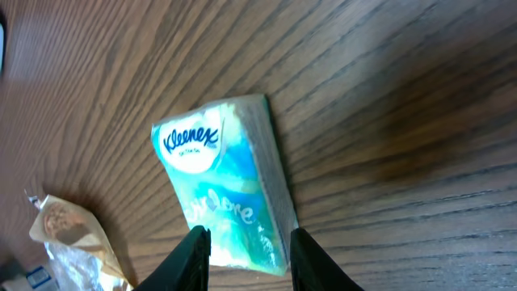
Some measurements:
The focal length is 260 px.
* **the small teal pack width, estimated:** 50 mm
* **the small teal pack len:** 72 mm
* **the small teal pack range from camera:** 102 mm
